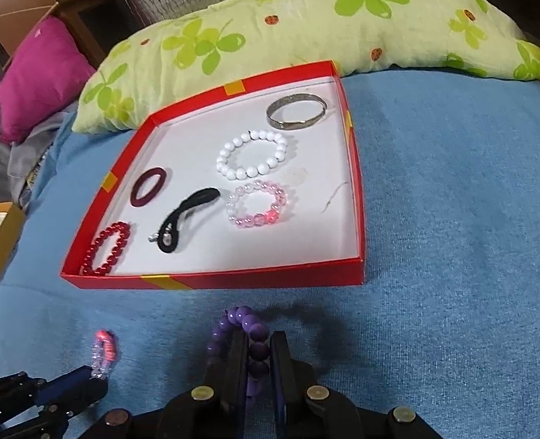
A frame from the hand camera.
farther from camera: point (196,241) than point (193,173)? No
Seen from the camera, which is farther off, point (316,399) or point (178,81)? point (178,81)
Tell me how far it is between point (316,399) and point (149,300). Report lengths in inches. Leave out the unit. 6.4
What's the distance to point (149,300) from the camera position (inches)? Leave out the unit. 7.6
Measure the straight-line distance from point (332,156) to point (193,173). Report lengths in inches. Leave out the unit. 5.2
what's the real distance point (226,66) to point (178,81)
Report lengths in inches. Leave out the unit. 3.2
